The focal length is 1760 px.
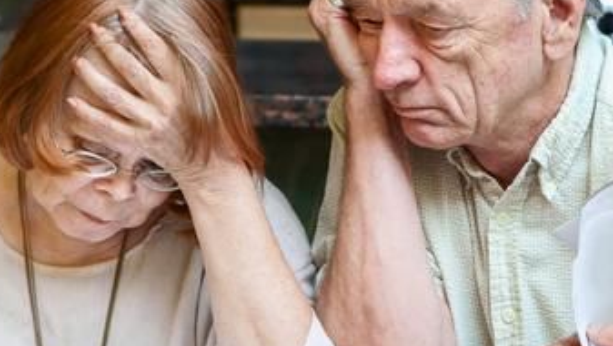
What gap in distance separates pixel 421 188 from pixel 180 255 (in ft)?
0.88

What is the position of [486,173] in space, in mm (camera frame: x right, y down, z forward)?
(189, 1, 1847)

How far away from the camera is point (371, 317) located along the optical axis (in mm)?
1777

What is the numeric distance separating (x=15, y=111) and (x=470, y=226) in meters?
0.50

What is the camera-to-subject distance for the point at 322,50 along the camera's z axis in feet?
10.9

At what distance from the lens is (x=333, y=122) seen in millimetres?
1909

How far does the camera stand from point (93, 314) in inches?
73.7

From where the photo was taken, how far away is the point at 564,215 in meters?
1.82

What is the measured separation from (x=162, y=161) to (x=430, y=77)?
10.6 inches

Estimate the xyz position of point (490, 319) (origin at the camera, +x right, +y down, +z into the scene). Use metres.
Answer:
(0.19, 0.15, 1.84)

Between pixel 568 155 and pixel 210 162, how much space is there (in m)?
0.37

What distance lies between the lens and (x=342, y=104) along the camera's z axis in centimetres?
190

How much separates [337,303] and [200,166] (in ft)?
0.71

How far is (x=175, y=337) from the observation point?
1.86m

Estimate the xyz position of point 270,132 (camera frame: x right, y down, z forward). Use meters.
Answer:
(-0.06, -0.06, 2.68)

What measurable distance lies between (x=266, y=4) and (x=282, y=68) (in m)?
2.20

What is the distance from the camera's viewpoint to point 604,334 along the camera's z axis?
1.56 metres

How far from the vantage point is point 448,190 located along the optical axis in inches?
74.0
